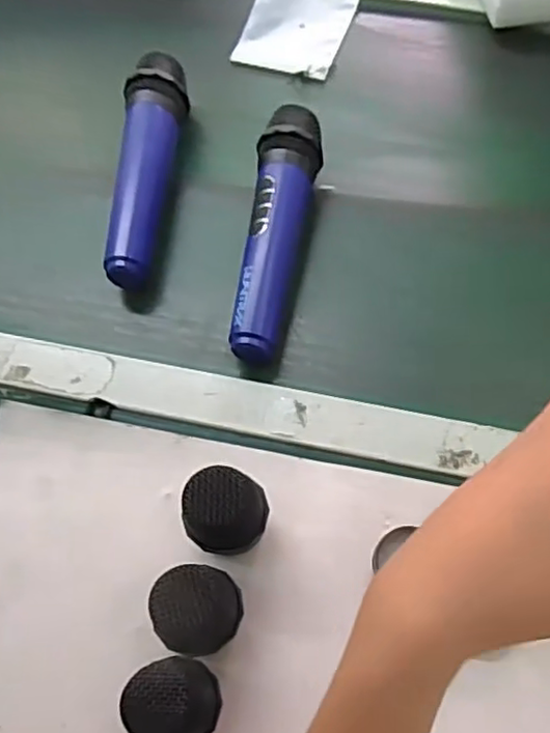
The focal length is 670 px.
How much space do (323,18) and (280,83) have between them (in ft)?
0.290

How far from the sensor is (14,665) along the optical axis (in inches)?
15.22

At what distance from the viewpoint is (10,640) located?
393 mm

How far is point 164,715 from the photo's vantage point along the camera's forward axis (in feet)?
1.035

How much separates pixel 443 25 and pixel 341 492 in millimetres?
459

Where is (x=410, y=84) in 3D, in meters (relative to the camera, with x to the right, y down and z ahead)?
(0.127, -0.250, 0.643)

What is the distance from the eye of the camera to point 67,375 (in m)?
0.489

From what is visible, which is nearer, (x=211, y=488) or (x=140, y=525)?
(x=211, y=488)

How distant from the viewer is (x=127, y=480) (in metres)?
0.431

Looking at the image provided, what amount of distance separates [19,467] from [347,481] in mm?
214

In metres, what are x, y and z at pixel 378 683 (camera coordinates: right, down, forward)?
(0.031, 0.097, 0.189)

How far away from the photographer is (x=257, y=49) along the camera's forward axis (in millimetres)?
645

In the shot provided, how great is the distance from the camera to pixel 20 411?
46.8cm

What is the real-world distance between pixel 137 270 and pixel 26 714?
0.993ft

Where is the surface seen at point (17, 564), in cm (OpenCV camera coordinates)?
(-15.7, 12.4, 41.7)

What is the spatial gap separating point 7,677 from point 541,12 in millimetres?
663

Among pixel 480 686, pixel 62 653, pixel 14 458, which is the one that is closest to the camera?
pixel 480 686

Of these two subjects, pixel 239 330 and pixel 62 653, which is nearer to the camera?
pixel 62 653

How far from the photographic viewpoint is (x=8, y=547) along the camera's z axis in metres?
0.424

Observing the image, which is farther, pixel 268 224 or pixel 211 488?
pixel 268 224

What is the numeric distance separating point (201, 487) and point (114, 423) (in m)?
0.110

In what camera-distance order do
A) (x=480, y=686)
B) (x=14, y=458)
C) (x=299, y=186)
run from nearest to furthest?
(x=480, y=686) < (x=14, y=458) < (x=299, y=186)

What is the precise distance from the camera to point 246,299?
475 mm
